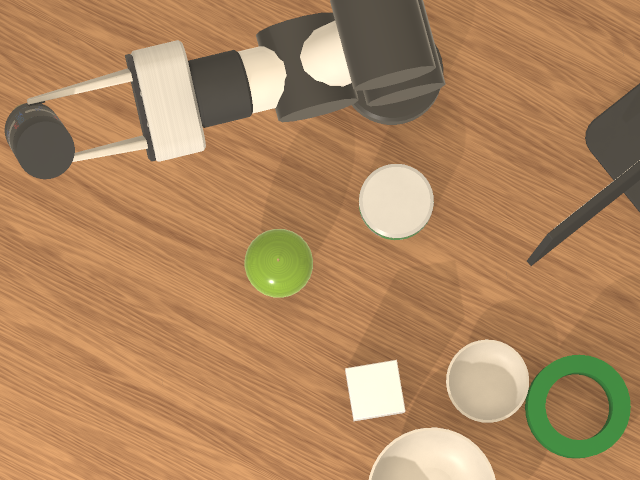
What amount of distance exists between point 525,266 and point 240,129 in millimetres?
363

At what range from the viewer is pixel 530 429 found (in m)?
3.375

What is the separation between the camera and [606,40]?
342.2cm

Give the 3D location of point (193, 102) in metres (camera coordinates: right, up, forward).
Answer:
(-0.135, 0.146, 3.157)

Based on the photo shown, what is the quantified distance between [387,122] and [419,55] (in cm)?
32.5

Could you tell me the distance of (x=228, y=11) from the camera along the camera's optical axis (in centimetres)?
342.6

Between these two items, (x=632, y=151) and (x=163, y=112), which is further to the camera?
(x=632, y=151)

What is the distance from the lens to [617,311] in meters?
3.392

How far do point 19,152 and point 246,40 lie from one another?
18.39 inches

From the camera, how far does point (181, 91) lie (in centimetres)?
315.2

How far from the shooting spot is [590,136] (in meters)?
3.401

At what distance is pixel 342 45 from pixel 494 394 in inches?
19.73

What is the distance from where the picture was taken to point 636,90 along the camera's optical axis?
3406 millimetres

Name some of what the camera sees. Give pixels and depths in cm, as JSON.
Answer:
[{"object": "bowl", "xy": [487, 381], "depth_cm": 338.1}]

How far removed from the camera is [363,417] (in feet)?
10.902

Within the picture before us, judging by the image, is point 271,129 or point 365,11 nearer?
point 365,11

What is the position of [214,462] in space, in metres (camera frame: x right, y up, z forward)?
(-0.120, -0.253, 3.377)
